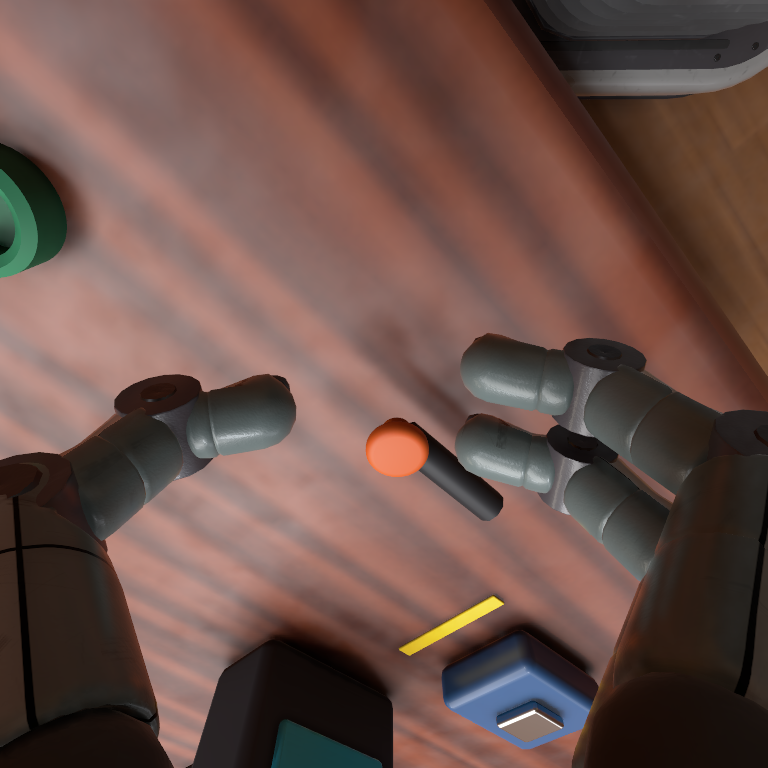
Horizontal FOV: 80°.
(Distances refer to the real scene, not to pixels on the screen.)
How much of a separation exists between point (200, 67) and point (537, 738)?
0.438m

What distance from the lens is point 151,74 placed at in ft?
0.528

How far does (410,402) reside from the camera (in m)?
0.229

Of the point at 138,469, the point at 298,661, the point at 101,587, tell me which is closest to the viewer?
the point at 101,587

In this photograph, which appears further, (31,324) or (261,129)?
(31,324)

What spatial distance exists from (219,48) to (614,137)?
919 mm

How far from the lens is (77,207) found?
18.4cm

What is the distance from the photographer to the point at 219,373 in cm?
22.2

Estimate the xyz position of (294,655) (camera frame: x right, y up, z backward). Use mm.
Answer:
(-65, -197, -328)

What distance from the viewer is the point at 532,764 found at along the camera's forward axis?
0.435 meters

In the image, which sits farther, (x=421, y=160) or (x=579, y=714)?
(x=579, y=714)

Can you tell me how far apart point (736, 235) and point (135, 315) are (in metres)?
1.151

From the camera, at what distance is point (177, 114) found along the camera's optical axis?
0.167 meters

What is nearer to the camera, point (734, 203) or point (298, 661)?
point (298, 661)

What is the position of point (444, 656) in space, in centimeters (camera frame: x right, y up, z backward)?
(4.6, -20.7, -34.4)

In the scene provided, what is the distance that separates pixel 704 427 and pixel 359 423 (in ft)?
0.578

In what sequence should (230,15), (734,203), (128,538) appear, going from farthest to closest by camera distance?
1. (734,203)
2. (128,538)
3. (230,15)

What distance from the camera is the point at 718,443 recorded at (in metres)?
0.069

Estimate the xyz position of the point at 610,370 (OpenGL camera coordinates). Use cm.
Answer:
(4.4, 0.3, -8.8)

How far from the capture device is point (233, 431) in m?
0.102

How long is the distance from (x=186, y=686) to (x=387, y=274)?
0.378 meters

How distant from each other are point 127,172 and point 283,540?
0.211 m

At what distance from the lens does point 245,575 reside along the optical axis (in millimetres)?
298
